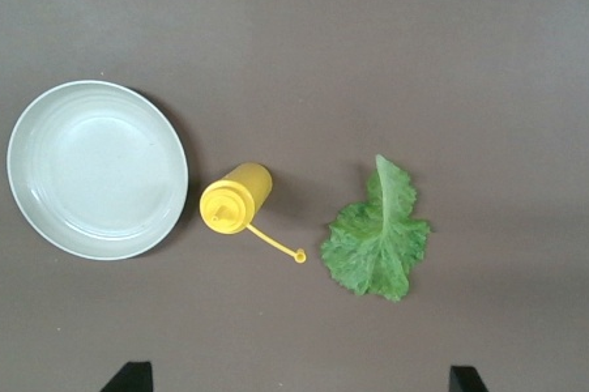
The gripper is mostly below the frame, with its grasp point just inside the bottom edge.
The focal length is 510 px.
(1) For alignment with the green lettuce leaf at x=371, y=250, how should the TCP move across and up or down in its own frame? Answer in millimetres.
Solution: It's 51 mm right and 52 mm down.
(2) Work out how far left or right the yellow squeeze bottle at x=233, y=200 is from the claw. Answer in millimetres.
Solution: That's 75 mm left.
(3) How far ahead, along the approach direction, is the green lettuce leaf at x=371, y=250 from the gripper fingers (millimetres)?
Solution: It's 402 mm.
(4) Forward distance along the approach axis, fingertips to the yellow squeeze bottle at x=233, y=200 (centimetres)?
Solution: 26.5 cm from the fingertips.
